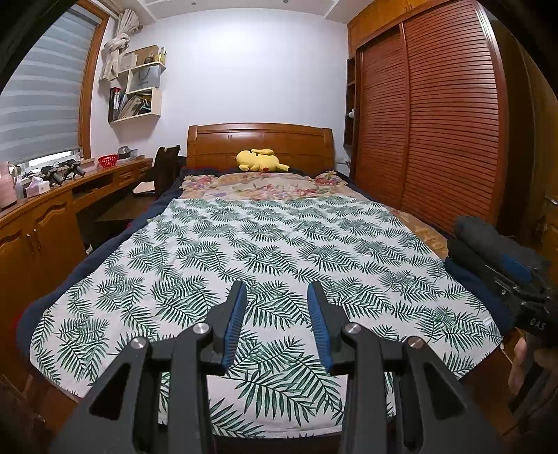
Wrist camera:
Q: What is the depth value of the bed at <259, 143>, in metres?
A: 1.933m
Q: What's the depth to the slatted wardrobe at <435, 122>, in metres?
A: 0.797m
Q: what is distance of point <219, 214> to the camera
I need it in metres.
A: 0.984m
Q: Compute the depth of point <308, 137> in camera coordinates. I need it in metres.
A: 2.002m
